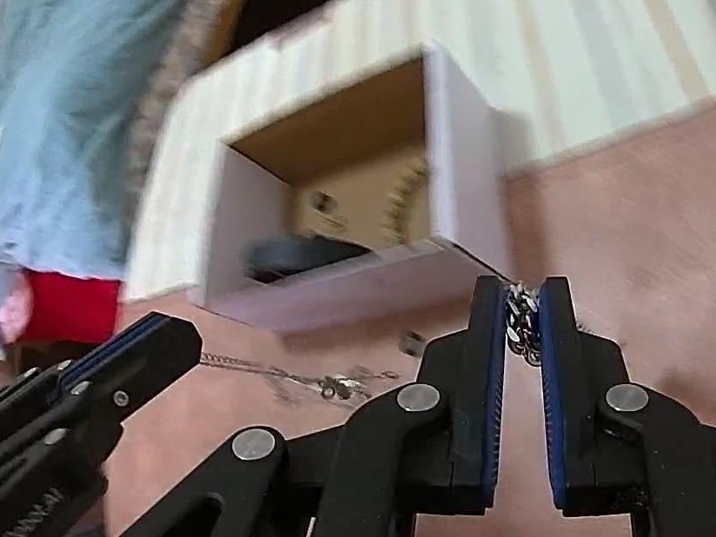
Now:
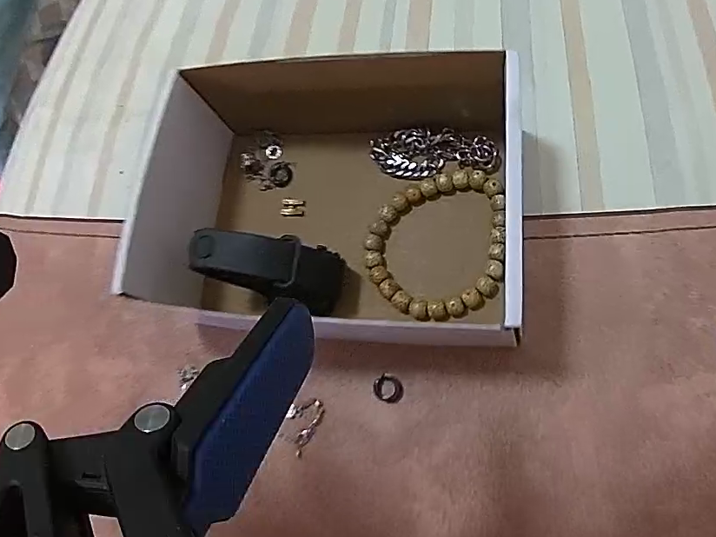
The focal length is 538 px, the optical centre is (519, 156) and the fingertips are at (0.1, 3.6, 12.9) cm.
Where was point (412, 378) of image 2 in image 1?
[426, 330]
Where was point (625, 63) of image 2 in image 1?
[572, 26]
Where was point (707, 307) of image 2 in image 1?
[678, 209]
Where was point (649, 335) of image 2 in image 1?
[624, 248]
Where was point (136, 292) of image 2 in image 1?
[219, 309]
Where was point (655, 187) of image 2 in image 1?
[610, 116]
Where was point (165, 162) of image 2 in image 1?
[229, 212]
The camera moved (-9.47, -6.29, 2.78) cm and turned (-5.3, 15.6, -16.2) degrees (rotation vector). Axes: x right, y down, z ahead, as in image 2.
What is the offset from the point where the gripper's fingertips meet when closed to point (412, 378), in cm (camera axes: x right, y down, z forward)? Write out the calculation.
Same point in image 1: (426, 330)
Lens distortion: large, but it has little effect on this depth
Without the rotation = (426, 330) rotated by (5.3, -15.6, 16.2) degrees = (226, 235)
Parallax in x = 226 − 412 = -186 px
Pixels from centre = 226 − 519 = -293 px
Depth = (focal length × move right − pixels from centre × move ahead) / parallax = (538 × (-9.47) − (-293) × 2.78) / (-186) = (-5094.86 − (-814.54)) / (-186) = -4280.32 / (-186) = 23.0 cm
Right of the camera ≈ -5.0 cm
Down from the camera ≈ 10.3 cm
Offset = (right, down, depth) − fingertips = (-5.0, 10.3, 23.0) − (0.1, 3.6, 12.9) = (-5.1, 6.7, 10.1) cm
Would closing now pinch that exact spot? no
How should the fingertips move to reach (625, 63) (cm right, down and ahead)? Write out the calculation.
Same point in image 1: (572, 26)
Lens distortion: small
Without the rotation = (572, 26) rotated by (5.3, -15.6, 16.2) degrees = (468, -28)
Parallax in x = 468 − 625 = -157 px
Pixels from centre = 468 − 519 = -51 px
Depth = (focal length × move right − pixels from centre × move ahead) / parallax = (538 × (-9.47) − (-51) × 2.78) / (-157) = (-5094.86 − (-141.78)) / (-157) = -4953.08 / (-157) = 31.5 cm
Right of the camera ≈ 6.4 cm
Down from the camera ≈ -5.5 cm
Offset = (right, down, depth) − fingertips = (6.4, -5.5, 31.5) − (0.1, 3.6, 12.9) = (6.3, -9.1, 18.6) cm
Would closing now pinch that exact spot? no
